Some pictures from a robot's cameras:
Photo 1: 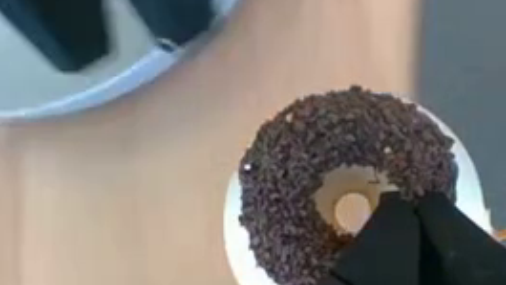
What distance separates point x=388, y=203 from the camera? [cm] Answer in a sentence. I'd say 9.7 cm.
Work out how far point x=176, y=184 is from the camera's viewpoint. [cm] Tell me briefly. Depth: 21.7 cm.
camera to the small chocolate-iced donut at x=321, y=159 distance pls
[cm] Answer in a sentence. It's 11.3 cm away.
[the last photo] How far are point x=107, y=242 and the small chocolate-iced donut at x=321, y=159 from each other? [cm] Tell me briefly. Around 12.7 cm.
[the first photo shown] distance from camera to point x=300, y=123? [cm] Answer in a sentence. The camera is 11.6 cm from point x=300, y=123.
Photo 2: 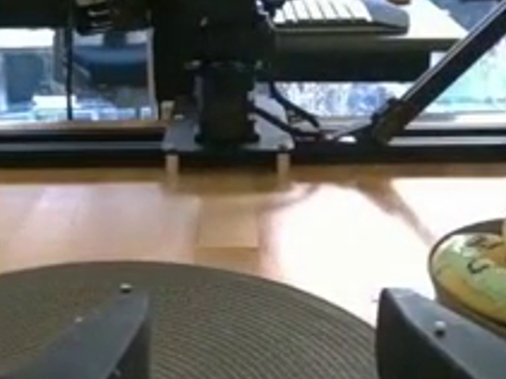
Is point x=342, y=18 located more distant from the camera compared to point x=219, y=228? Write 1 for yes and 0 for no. 1
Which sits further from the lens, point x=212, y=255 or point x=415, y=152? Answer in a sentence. Point x=415, y=152, it's more distant.
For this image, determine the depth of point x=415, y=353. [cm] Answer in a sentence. It's about 9.1 cm away.
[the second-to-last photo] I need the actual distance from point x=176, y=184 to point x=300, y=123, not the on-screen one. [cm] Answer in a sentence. It's about 10.8 cm.
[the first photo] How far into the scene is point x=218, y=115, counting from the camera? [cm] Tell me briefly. Depth: 22.0 cm.
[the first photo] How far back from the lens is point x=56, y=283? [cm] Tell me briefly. Looks like 22.3 cm.
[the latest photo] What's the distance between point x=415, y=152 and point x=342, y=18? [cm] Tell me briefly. approx 40.3 cm
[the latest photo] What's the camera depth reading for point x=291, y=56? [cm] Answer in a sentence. Its depth is about 111.7 cm.
